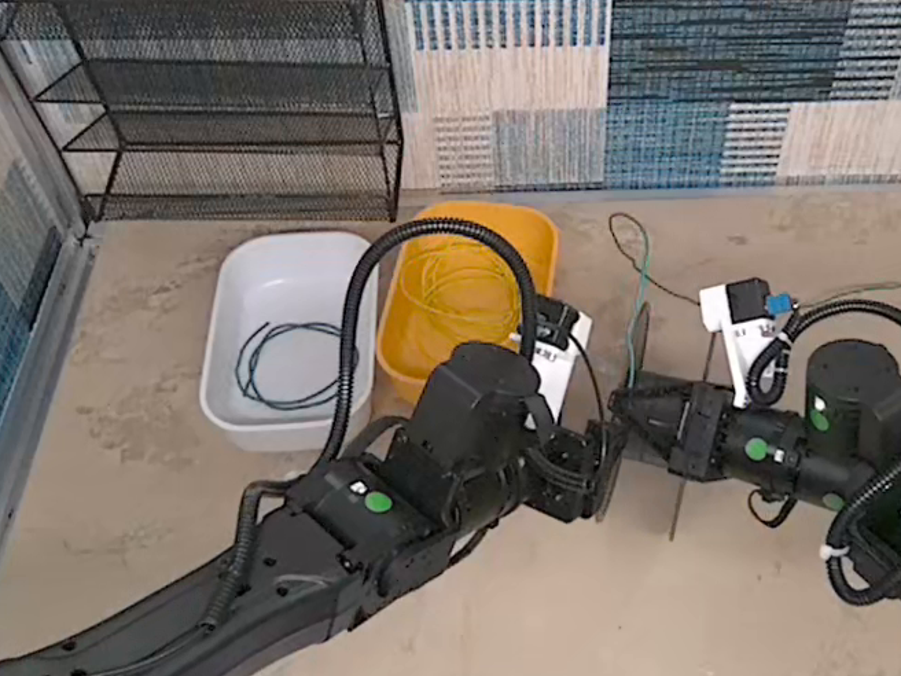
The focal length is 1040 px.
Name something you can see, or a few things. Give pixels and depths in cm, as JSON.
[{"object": "black wire shelf rack", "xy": [190, 62], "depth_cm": 112.3}]
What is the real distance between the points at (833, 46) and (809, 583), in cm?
57.9
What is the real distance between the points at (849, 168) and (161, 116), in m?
0.808
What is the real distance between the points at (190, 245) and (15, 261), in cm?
18.4
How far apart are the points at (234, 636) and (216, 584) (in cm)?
2.7
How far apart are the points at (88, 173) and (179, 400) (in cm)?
34.3
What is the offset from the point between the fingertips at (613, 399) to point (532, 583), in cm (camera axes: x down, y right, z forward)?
17.9, -6.3, 13.4
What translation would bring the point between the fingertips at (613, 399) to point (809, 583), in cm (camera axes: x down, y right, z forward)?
17.7, 18.5, 12.7
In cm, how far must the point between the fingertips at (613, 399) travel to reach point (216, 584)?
37.1
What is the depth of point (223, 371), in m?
1.034
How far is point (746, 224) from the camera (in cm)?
121.6
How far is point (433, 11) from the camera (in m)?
1.093
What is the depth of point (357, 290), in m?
0.646
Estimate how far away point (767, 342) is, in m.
0.747
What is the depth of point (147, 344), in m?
1.118
